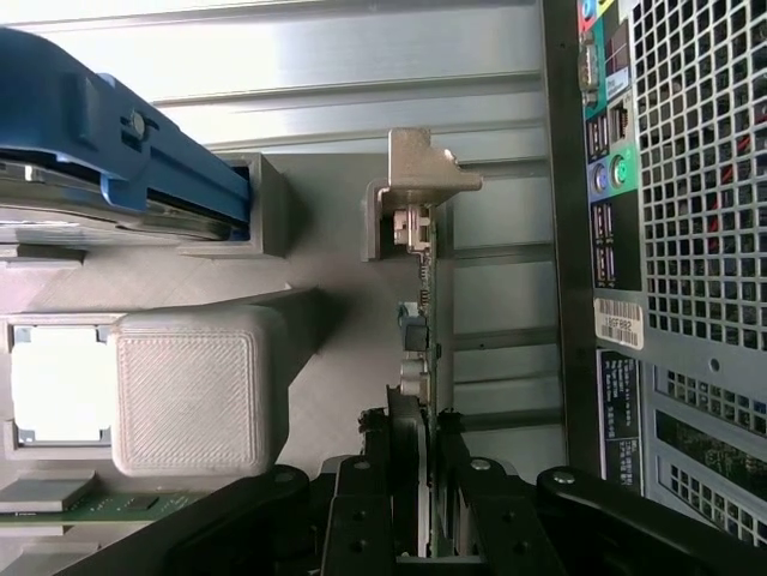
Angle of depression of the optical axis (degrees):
88
